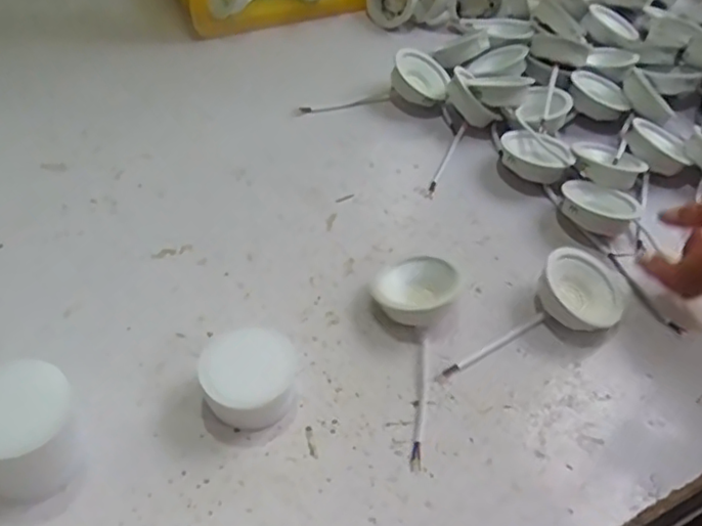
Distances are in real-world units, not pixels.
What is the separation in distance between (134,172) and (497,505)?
420mm

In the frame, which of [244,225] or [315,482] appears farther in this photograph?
[244,225]

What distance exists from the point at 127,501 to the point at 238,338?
12.2 cm

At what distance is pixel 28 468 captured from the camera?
1.341 feet

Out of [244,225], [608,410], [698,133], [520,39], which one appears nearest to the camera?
[608,410]

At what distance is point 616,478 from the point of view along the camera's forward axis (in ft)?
1.447

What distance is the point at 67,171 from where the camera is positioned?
59.0cm

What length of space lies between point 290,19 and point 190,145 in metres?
0.239

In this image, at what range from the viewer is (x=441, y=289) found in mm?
510

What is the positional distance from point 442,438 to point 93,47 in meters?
0.566

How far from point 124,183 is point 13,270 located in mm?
124

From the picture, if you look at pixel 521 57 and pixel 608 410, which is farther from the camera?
pixel 521 57

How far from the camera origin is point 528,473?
439 millimetres

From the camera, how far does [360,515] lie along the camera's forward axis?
0.411 m

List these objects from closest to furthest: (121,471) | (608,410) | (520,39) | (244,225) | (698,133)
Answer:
(121,471), (608,410), (244,225), (698,133), (520,39)

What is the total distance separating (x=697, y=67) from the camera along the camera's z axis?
73.0 centimetres

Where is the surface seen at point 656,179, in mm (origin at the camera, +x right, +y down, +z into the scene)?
(308, -84, 652)

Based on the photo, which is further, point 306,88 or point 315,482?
point 306,88

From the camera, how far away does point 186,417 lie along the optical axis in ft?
1.458

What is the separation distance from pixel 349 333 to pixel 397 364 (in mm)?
46

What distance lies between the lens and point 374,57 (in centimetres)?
76.2

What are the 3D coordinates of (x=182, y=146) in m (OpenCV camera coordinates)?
(-0.163, -0.112, 0.626)

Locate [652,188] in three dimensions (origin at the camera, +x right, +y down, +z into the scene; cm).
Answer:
(30.0, -7.4, 64.3)
